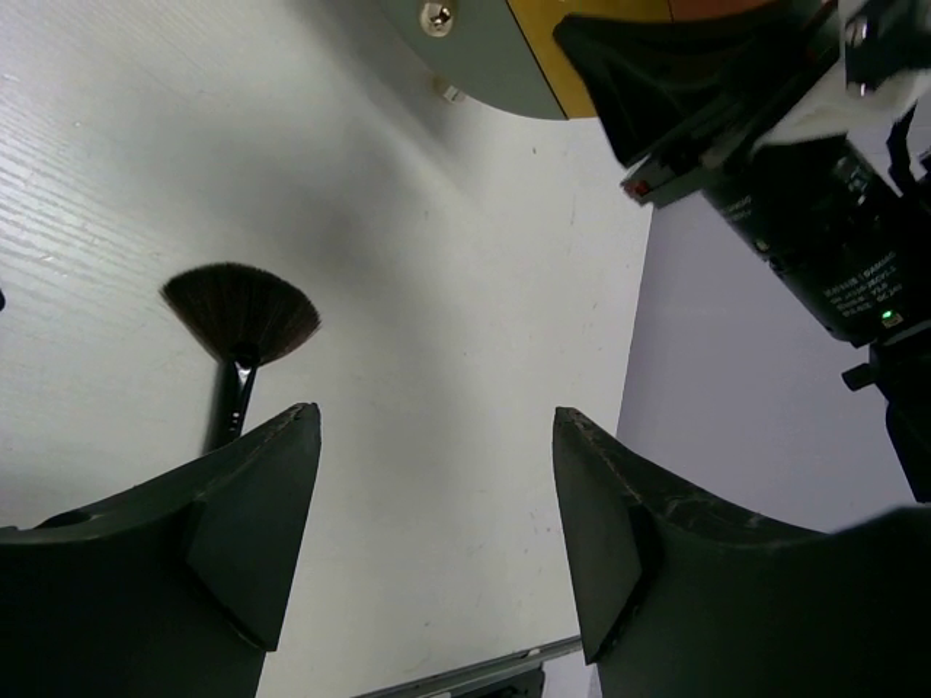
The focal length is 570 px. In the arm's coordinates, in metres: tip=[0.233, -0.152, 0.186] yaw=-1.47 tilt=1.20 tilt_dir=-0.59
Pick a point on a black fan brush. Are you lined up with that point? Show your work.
Black fan brush: pixel (250, 319)
Where the gripper would land if it went straight down: (99, 374)
Gap right in the picture ≈ 0.068 m
Gap up in the picture ≈ 0.022 m
Picture right, in the arm's axes = (cos(yaw), sin(yaw)) = (cos(-1.47), sin(-1.47)) = (0.101, -0.995)
Picture up, in the arm's axes = (-sin(yaw), cos(yaw)) = (0.995, 0.101)
Move = gap right * picture right + gap up * picture up = 0.068 * (0.101, -0.995) + 0.022 * (0.995, 0.101) = (0.029, -0.065) m
New position = tip + move = (0.233, -0.152) + (0.029, -0.065) = (0.262, -0.217) m
Distance to move = sqrt(0.029^2 + (-0.065)^2) = 0.071 m
Lined up (within 0.02 m)? 0.071 >= 0.02, so no
